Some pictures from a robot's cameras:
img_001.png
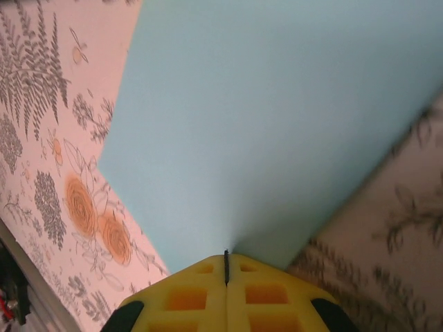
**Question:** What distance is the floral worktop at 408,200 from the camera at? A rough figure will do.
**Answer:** I'd estimate 6 cm.

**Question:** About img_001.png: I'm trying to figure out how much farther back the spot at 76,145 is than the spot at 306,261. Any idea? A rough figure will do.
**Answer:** 8 cm, approximately.

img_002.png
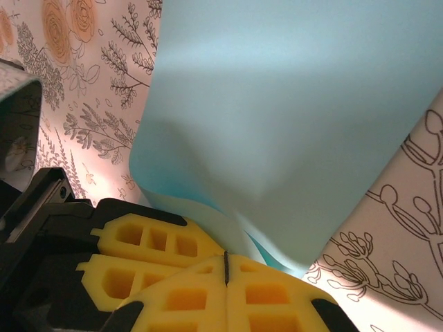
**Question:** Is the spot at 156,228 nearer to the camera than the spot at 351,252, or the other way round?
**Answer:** The spot at 351,252, it seems.

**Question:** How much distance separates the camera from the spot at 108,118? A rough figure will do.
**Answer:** I'd say 16 cm.

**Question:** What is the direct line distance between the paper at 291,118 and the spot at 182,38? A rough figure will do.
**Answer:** 5 cm or so.

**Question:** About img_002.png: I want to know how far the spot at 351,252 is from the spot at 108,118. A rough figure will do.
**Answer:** My estimate is 15 cm.

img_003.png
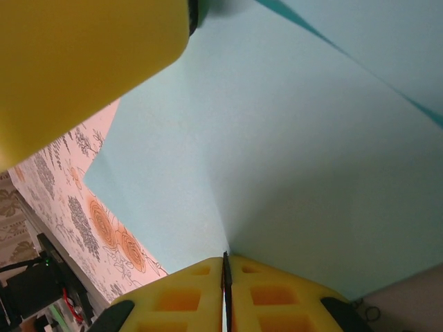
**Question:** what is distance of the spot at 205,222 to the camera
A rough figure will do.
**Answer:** I'd estimate 10 cm.

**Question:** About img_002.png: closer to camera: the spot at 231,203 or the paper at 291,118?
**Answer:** The paper at 291,118.

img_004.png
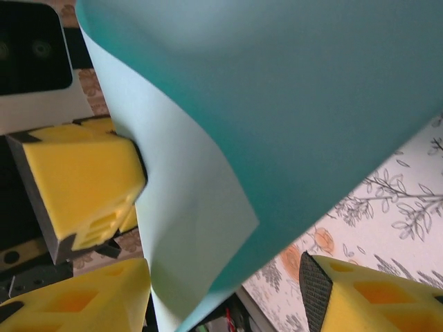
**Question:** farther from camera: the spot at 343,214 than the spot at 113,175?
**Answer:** yes

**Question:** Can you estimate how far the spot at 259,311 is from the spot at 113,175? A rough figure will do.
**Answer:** Estimated: 33 cm.

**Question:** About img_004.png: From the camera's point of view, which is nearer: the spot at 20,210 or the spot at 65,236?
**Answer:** Should be the spot at 65,236.

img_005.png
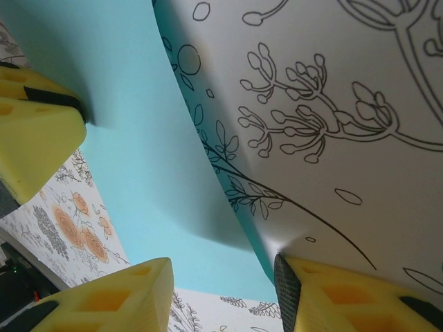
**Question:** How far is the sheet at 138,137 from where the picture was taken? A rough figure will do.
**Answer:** The depth is 11 cm.

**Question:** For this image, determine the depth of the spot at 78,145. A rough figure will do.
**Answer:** About 12 cm from the camera.

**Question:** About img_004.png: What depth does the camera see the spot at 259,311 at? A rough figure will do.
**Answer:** Its depth is about 35 cm.

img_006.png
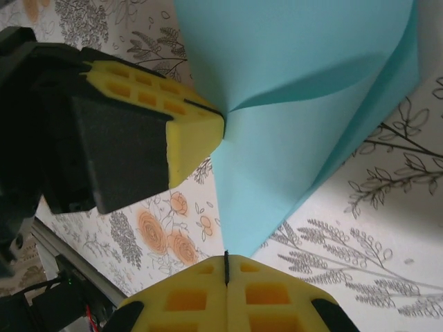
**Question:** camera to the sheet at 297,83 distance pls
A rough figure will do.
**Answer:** I'd estimate 11 cm.

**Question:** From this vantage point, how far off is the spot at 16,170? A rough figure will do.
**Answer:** Roughly 9 cm from the viewpoint.

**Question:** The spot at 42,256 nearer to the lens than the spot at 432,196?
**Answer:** no

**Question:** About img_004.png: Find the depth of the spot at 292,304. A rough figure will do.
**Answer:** Maybe 25 cm.

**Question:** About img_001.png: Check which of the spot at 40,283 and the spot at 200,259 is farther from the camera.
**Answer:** The spot at 40,283 is further.

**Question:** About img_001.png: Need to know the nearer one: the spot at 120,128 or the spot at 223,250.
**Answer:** That's the spot at 223,250.

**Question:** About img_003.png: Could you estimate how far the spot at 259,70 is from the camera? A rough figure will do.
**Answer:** Estimated at 6 cm.

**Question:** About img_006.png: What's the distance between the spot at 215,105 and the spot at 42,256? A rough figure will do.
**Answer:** 67 cm or so.

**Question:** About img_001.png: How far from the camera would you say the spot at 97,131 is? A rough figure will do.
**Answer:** It's 14 cm away.

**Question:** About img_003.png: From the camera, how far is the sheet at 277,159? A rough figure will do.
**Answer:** Roughly 7 cm.

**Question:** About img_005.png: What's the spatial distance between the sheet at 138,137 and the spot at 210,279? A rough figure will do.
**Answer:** 7 cm

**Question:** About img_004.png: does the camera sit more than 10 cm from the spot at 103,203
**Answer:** no

